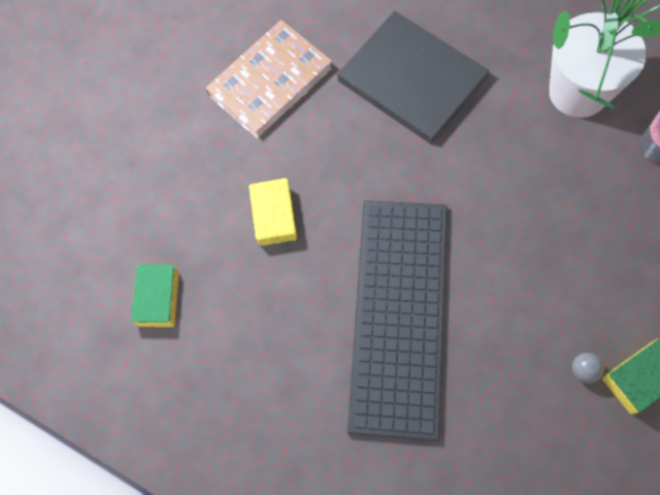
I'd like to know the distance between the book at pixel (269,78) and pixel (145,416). about 576 mm
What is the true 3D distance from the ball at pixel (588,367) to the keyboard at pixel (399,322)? about 269 mm
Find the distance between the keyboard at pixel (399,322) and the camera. about 1109 mm
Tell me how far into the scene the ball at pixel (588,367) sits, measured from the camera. about 1046 mm
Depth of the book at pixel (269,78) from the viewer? about 1239 mm
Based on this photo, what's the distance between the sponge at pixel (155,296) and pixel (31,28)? about 583 mm
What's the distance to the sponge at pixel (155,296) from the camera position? about 1121 mm
